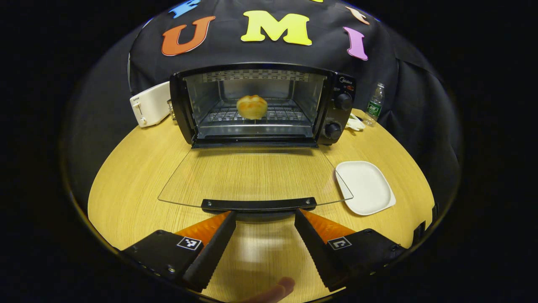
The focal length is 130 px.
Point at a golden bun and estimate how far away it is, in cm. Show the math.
Position in the image: (251, 106)
Opposite edges: (236, 107), (267, 107)
Size in the image = 267 − 236 = 31 px
Actual size ≈ 6.7 cm
Depth = focal length × actual size ÷ size in the image = 130 × 6.7 ÷ 31 = 28.1 cm
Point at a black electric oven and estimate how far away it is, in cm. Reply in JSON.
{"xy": [336, 105], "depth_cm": 20.9}
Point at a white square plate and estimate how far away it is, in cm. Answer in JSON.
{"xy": [365, 187], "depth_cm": 20.6}
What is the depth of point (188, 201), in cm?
18.3
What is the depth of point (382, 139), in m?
0.345
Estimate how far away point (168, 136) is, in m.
0.319
